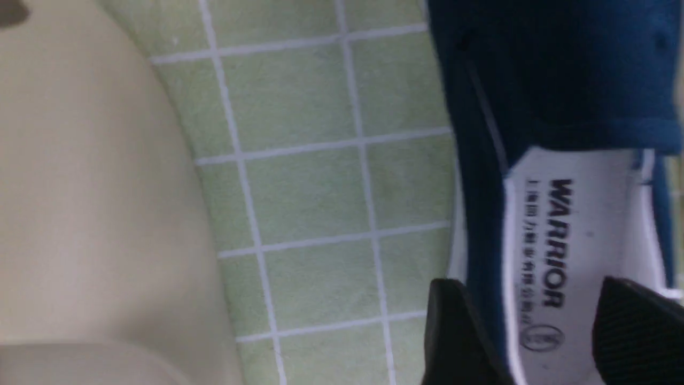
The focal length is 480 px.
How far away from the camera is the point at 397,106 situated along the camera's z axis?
0.188 metres

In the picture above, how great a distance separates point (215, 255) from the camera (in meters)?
0.191

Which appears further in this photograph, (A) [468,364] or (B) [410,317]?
(B) [410,317]

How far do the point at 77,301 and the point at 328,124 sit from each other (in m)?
0.104

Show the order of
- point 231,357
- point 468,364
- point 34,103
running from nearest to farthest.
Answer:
point 468,364
point 34,103
point 231,357

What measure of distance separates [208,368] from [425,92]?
0.435ft

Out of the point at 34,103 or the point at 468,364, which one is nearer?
the point at 468,364

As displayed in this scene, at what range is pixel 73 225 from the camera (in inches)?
5.40

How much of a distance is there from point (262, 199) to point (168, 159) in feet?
0.128

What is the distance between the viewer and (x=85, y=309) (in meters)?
0.131

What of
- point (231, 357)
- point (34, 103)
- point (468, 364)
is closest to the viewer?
point (468, 364)

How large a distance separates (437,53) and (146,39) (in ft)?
0.345

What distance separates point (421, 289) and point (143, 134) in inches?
4.95

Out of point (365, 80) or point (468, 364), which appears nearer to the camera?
point (468, 364)

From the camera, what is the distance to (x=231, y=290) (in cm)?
20.1

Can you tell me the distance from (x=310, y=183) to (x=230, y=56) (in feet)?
0.184

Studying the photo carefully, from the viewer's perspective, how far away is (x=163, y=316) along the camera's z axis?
0.511 feet

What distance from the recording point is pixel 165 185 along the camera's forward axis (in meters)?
0.168

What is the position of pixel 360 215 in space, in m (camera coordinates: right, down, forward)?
(0.007, 0.007, 0.197)

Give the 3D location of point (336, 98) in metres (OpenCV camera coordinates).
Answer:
(-0.003, -0.038, 0.185)

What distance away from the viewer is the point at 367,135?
0.622 feet

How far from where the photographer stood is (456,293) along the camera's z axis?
105mm

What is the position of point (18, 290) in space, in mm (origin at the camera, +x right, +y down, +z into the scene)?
(-82, 23, 122)
